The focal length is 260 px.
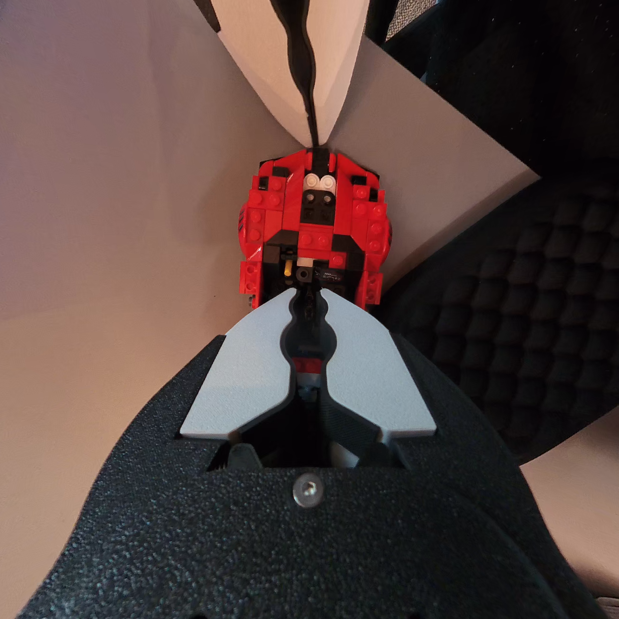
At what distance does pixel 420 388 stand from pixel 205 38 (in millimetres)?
191

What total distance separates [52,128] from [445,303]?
223 millimetres

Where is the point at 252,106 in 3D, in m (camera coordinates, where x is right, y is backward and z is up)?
(-0.030, -0.138, 0.107)

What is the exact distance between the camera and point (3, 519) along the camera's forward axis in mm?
159

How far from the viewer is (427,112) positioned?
0.458 ft

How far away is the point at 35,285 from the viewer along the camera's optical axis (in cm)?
14.5

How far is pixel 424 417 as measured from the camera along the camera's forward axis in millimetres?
67

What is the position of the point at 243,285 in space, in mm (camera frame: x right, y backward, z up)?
(-32, -128, 12)

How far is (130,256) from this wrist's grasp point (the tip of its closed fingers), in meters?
0.101

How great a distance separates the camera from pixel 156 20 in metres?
0.132

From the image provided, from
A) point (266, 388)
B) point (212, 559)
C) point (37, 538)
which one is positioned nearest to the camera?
point (212, 559)

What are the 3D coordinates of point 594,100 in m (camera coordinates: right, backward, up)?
(0.159, -0.145, 0.117)

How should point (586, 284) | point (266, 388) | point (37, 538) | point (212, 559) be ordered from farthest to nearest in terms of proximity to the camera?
point (37, 538)
point (586, 284)
point (266, 388)
point (212, 559)

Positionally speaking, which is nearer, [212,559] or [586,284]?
[212,559]

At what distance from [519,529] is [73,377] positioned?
20.4 cm

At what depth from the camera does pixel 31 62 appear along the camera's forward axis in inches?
5.20

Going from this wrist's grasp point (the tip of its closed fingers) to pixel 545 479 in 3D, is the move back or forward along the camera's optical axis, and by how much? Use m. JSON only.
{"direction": "forward", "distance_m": 0.022}

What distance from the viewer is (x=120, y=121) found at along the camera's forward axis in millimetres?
137

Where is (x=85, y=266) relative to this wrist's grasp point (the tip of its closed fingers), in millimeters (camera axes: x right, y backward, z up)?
(-124, 0, 15)

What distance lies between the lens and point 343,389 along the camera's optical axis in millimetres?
74

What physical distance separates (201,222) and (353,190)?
0.275 feet

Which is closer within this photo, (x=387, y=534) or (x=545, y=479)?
(x=387, y=534)

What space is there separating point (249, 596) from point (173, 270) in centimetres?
14.3

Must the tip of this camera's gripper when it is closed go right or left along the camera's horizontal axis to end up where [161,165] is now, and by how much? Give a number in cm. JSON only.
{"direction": "left", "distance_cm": 7.9}

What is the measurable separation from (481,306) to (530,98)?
0.120 metres

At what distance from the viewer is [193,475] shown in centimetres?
5.6
